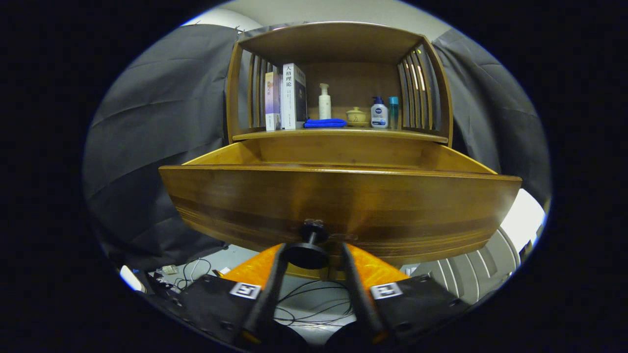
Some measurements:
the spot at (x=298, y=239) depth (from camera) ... 6 in.
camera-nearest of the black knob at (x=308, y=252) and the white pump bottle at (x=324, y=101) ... The black knob.
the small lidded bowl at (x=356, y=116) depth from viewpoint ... 19 in.
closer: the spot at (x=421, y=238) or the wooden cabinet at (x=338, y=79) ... The spot at (x=421, y=238).
